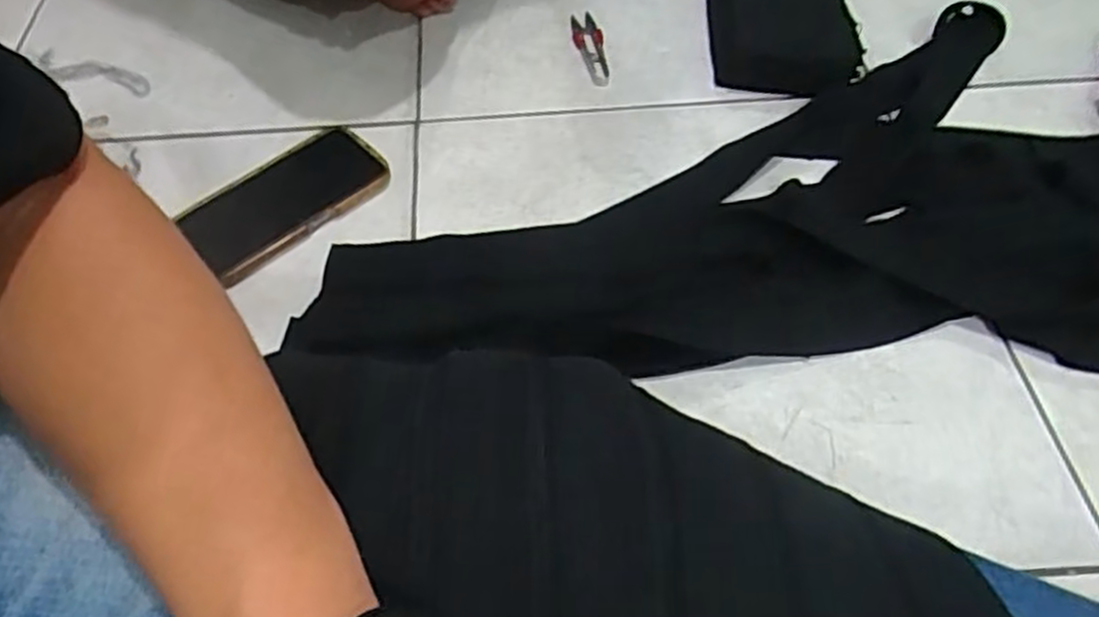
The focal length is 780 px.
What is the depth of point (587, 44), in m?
0.700
